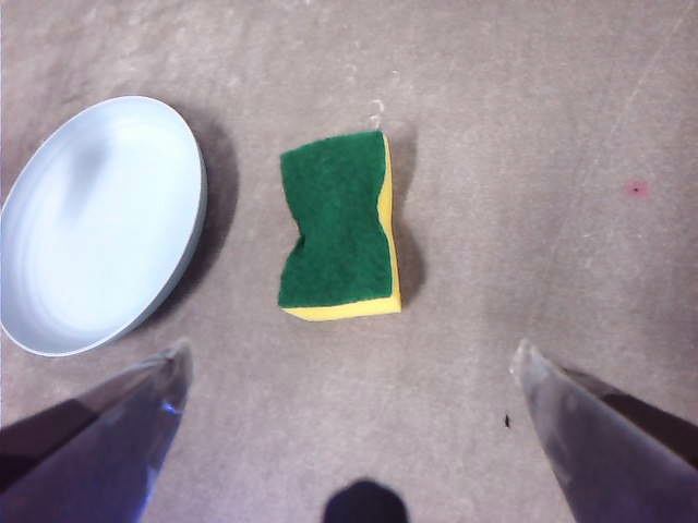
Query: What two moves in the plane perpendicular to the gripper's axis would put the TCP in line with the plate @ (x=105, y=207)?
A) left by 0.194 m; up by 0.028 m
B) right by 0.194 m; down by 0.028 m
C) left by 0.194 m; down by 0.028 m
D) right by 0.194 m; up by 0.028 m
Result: C
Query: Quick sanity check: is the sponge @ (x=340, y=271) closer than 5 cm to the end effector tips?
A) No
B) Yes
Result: A
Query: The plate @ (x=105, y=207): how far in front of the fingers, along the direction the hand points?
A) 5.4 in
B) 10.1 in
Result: B
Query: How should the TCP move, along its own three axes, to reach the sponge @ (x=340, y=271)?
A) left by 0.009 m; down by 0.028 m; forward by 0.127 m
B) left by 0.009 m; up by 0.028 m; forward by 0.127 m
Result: A
